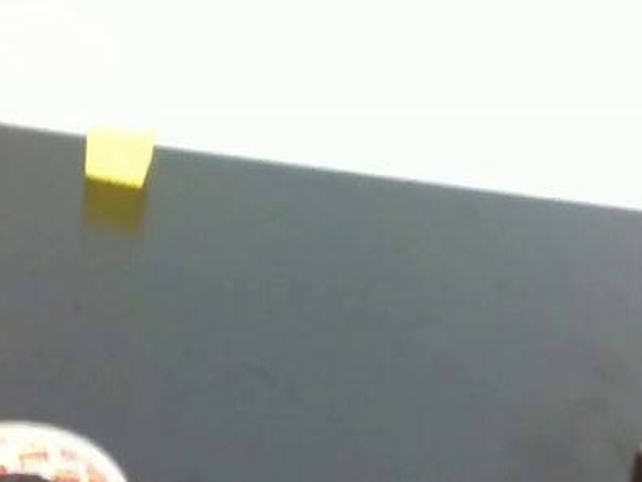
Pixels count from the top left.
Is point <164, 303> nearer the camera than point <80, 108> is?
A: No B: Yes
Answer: B
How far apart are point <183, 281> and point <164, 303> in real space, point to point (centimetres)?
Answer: 2.3 cm.
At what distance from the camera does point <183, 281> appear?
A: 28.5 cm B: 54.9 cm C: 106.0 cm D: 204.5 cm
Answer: B
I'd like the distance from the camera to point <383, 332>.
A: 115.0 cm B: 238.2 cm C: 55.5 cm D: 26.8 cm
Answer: C
